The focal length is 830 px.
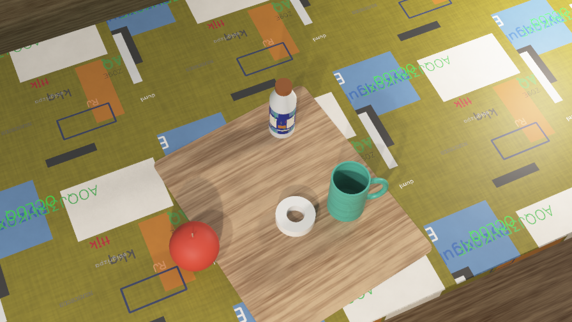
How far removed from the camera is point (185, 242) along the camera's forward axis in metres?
1.34

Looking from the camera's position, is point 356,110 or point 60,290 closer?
point 60,290

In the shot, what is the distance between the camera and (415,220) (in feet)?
4.80

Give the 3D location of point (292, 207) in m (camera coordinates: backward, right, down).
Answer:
(-1.452, 0.011, 0.082)

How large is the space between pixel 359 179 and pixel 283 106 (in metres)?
0.18

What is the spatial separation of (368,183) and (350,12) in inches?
18.19

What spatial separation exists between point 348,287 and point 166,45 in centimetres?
60.8

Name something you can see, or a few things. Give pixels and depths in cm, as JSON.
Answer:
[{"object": "mug", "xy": [351, 183], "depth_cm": 146.4}, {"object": "bottle", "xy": [282, 109], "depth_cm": 145.4}]

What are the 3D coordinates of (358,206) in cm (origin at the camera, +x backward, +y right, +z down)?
(-141.1, 12.3, 7.7)

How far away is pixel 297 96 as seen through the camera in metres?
1.59

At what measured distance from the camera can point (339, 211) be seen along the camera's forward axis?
1.43 meters

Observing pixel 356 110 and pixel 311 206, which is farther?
pixel 356 110

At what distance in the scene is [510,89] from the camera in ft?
5.28

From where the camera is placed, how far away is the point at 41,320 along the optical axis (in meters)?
1.35

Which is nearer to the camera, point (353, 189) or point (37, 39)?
point (353, 189)

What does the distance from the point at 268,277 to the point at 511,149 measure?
1.703 ft

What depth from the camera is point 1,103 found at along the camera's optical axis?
5.113ft

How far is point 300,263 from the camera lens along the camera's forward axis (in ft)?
4.64
